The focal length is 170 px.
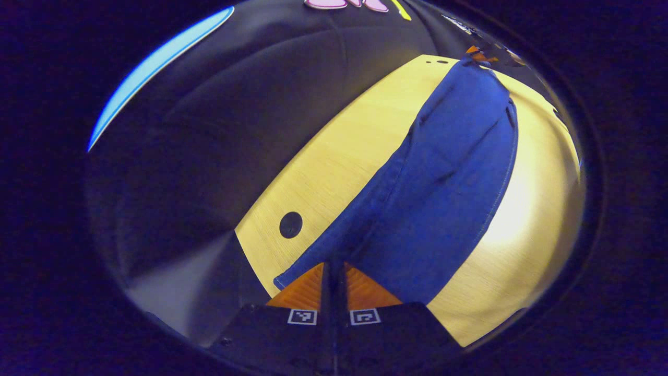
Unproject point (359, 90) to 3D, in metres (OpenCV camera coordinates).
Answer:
(0.064, -0.276, 0.333)

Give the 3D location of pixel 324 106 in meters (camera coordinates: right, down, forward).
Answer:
(-0.017, -0.192, 0.295)

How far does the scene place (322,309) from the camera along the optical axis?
69 millimetres

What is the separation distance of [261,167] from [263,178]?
0.03m

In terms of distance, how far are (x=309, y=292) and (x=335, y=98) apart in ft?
1.18

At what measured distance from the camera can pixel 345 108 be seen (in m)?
0.34

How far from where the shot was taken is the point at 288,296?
8.3 cm

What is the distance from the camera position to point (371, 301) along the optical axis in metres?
0.08

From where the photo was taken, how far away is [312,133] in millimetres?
324

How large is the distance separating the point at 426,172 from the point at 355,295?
188mm

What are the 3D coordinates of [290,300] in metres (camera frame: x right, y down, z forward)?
(-0.026, 0.076, 0.080)

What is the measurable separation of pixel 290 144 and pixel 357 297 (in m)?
0.29

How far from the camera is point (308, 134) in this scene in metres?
0.32

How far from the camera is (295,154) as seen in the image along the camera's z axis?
1.079ft

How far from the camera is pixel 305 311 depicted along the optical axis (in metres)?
0.07

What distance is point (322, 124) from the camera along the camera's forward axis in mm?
328
